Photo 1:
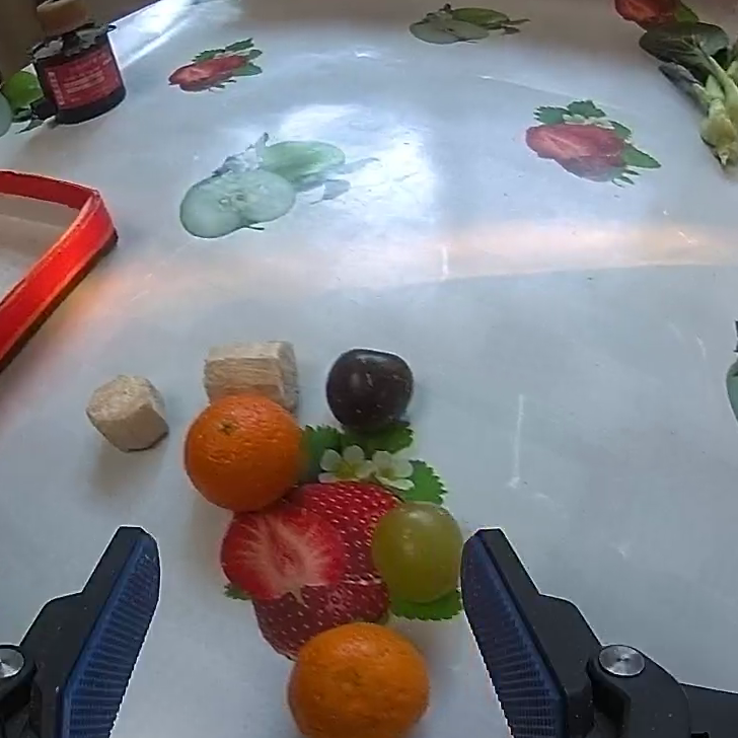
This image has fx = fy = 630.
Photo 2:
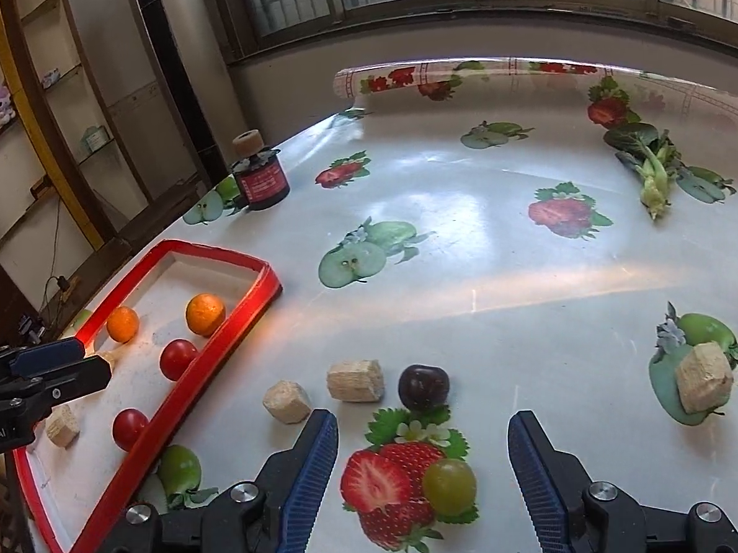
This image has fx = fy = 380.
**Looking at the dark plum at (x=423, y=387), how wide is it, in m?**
Just about 0.027 metres.

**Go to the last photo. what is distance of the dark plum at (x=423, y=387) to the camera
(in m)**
0.199 metres from the camera.

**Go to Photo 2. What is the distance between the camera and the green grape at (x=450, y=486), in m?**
I'd estimate 0.162 metres.

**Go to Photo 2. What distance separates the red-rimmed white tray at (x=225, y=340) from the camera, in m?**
The red-rimmed white tray at (x=225, y=340) sits about 0.252 metres away.

